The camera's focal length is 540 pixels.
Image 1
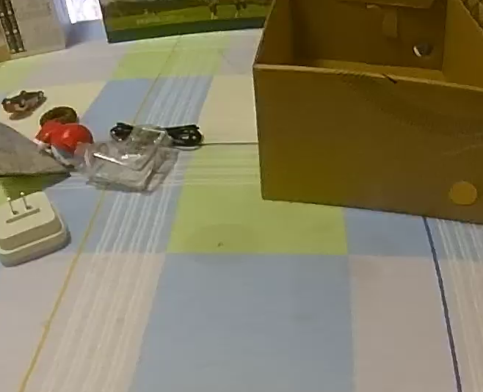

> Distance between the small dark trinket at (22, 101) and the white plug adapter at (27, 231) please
~0.292 m
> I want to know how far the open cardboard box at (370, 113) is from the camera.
~0.430 m
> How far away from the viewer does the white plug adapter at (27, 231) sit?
~0.436 m
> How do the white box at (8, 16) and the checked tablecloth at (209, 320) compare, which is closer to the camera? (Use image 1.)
the checked tablecloth
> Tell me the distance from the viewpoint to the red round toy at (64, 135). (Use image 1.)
~0.550 m
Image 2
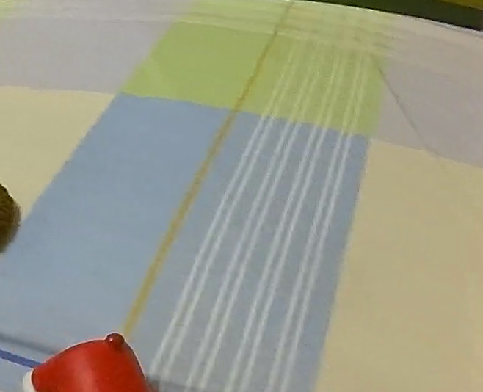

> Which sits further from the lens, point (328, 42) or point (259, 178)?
point (328, 42)
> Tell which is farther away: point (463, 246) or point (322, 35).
point (322, 35)
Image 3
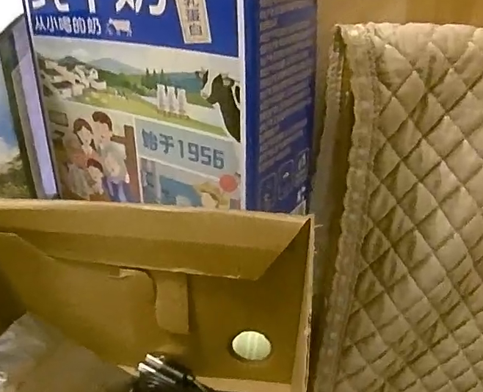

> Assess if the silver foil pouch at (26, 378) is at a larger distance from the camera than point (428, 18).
no
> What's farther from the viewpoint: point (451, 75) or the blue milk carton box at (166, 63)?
point (451, 75)
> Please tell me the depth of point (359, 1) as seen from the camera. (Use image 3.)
~0.464 m
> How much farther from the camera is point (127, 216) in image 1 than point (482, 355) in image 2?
0.281 m
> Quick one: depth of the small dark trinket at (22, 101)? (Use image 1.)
~0.663 m
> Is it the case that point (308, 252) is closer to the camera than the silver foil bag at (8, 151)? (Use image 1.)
yes
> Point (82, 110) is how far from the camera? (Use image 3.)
~0.445 m
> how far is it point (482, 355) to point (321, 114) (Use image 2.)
~0.157 m
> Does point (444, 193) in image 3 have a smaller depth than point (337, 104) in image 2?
no
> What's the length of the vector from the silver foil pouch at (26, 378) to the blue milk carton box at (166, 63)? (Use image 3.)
~0.230 m
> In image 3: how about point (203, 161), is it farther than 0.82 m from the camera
no
